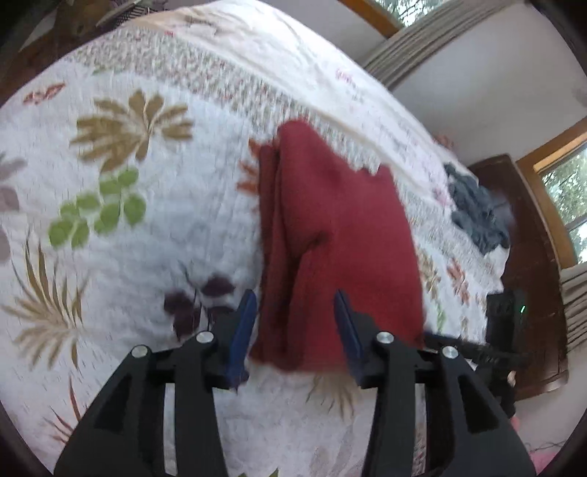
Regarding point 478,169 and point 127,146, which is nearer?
point 127,146

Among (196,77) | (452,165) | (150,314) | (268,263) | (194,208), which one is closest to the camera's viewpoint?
(150,314)

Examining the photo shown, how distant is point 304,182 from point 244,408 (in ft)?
0.690

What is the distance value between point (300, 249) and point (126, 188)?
0.526 feet

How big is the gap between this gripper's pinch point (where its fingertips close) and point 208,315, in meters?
0.069

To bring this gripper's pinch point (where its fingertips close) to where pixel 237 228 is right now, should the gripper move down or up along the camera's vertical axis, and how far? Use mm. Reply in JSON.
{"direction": "up", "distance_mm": 46}

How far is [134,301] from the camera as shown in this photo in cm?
12.1

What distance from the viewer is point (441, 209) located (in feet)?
2.211

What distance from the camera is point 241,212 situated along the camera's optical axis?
0.674 ft

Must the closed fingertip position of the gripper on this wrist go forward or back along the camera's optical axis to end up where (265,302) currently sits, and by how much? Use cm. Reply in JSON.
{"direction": "forward", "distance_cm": 4.9}

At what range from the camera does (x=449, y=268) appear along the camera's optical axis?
0.524 metres

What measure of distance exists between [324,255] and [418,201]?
52.3 cm

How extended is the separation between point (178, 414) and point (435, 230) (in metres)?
0.696

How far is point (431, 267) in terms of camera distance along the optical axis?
1.556 feet

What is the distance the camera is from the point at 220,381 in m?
0.063

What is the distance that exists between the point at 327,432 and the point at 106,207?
0.947ft

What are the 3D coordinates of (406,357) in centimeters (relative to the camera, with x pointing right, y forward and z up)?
(4.0, 6.6, -4.2)

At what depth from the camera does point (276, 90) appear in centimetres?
37.2

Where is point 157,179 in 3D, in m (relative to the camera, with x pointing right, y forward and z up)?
(-0.117, 0.161, 0.052)

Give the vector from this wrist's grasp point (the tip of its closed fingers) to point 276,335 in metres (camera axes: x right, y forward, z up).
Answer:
(-0.014, 0.040, -0.042)

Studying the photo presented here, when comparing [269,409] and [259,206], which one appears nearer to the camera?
[269,409]

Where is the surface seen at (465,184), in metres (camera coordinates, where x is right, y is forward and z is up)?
(0.916, 0.921, 0.302)

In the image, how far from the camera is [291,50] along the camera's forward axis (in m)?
0.540

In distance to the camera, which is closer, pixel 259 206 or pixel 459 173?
pixel 259 206

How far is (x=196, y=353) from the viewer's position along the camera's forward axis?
67 mm

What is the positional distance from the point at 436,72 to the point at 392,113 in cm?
95.7

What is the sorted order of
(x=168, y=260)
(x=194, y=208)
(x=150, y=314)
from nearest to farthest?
(x=150, y=314)
(x=168, y=260)
(x=194, y=208)
